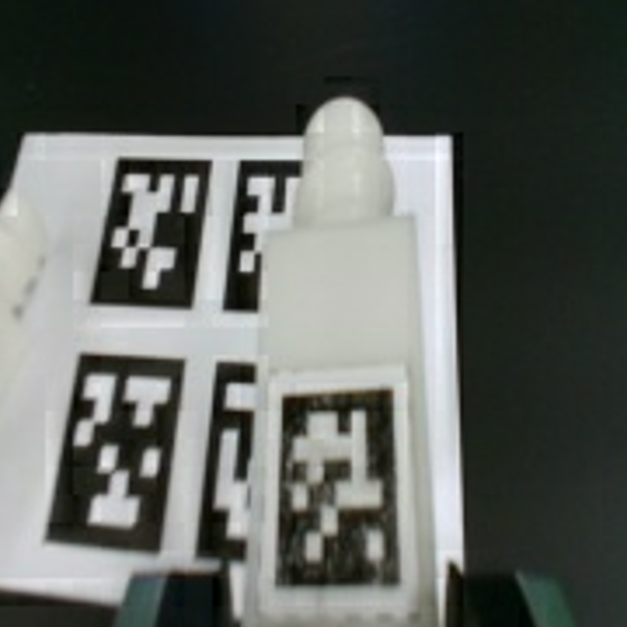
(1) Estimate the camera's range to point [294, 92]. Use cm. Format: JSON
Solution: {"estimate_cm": 27}
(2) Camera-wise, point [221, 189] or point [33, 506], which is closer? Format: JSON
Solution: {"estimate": "point [33, 506]"}
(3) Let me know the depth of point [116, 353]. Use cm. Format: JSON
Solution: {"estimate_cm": 24}
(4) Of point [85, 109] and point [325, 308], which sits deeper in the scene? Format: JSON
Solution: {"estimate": "point [85, 109]"}
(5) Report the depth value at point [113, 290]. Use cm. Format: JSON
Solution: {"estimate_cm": 25}
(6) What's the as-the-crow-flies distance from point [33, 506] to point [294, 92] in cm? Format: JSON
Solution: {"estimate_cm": 16}
